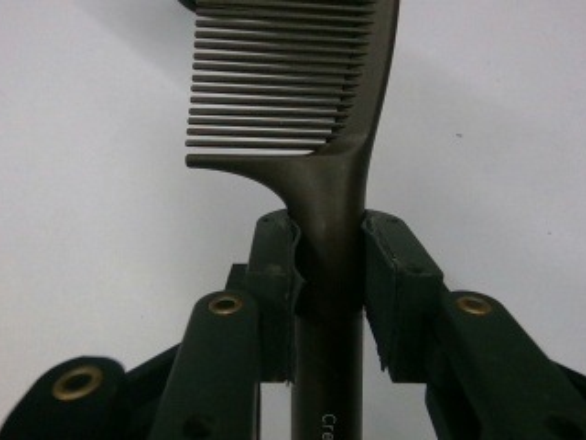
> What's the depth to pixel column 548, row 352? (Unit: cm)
About 15.5 cm.
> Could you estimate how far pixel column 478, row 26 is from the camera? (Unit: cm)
About 22.1 cm.
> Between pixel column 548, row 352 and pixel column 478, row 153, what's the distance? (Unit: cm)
About 9.2 cm.
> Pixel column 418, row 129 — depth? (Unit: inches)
About 7.7 in.
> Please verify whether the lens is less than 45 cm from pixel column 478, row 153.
Yes.
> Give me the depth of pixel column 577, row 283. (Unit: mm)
About 165 mm.
